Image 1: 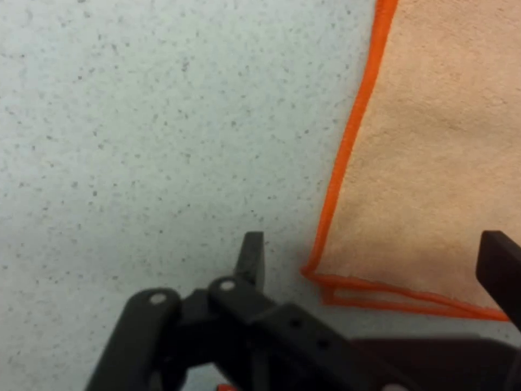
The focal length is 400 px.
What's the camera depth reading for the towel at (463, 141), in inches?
7.8 in.
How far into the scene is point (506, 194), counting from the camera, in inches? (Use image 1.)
8.0 in.
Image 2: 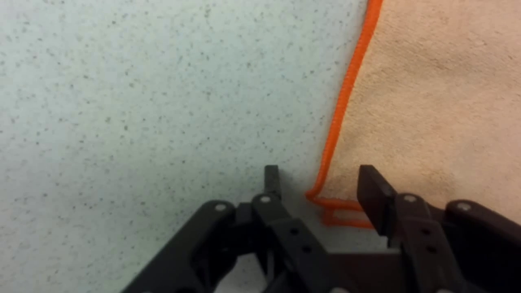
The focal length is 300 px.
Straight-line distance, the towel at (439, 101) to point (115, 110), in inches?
7.4 in.
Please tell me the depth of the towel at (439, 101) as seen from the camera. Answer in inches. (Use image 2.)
7.1 in.
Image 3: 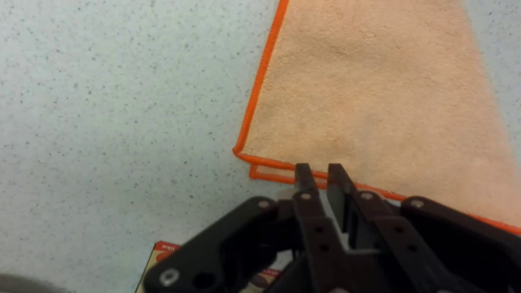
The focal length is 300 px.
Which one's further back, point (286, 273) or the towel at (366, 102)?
The towel at (366, 102).
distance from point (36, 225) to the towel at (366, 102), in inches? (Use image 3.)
10.7 in.
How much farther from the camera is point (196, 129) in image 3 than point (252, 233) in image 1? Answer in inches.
2.8 in.
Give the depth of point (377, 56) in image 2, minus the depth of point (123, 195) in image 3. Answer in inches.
-2.6 in.
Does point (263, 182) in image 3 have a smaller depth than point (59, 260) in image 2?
No.
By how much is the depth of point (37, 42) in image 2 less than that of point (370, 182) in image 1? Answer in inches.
2.0 in.
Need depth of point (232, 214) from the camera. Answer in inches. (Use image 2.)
4.6 in.
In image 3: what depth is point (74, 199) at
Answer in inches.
9.0 in.
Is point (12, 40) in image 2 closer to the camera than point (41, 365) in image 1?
Yes.
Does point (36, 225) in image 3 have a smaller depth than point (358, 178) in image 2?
No.
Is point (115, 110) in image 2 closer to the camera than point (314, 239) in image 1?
Yes.
